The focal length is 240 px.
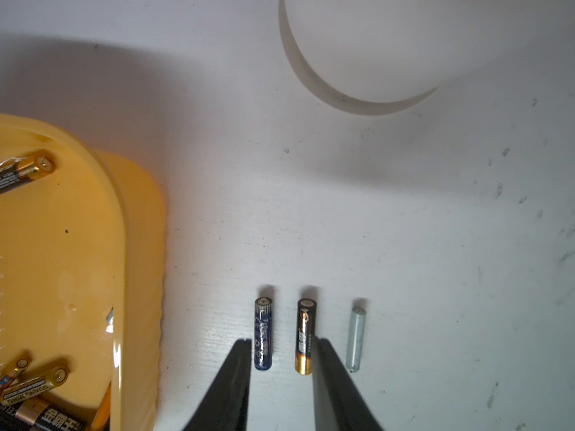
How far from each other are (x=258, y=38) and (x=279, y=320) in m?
0.189

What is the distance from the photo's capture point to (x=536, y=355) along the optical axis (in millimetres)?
192

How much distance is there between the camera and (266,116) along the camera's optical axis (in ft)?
0.555

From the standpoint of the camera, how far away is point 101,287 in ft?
0.588

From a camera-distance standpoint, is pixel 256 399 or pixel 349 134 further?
pixel 256 399

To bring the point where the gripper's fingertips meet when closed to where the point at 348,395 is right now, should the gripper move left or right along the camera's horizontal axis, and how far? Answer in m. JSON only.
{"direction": "right", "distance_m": 0.020}

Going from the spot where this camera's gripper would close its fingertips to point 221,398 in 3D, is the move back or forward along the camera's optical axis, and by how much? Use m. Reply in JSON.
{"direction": "back", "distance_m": 0.031}

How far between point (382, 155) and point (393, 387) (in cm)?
16.7

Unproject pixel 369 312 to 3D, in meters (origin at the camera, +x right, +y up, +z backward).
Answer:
(0.061, -0.068, -0.186)

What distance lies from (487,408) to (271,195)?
229 millimetres

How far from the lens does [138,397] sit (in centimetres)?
14.1

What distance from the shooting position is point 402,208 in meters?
0.178

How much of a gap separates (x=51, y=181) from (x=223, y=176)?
0.127 metres

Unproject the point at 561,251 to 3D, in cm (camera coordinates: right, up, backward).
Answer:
(19.7, -2.4, -18.3)

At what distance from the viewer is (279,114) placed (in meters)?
0.169

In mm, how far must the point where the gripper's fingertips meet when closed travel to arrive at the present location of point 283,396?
128

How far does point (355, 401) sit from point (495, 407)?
217 millimetres

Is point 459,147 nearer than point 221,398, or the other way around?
point 221,398

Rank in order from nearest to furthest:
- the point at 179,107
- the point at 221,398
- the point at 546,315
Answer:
the point at 221,398 < the point at 179,107 < the point at 546,315

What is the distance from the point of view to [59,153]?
0.167m

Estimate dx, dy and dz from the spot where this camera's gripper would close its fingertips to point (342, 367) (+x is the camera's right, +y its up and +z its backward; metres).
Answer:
(0.021, 0.005, 0.018)

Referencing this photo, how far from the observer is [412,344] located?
189 mm

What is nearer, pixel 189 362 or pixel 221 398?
pixel 221 398

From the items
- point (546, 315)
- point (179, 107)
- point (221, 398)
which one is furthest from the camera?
point (546, 315)

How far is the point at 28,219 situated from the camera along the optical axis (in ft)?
0.567

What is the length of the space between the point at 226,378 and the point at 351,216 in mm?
132

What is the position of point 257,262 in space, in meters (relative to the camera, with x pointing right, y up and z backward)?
(-0.022, -0.033, -0.181)
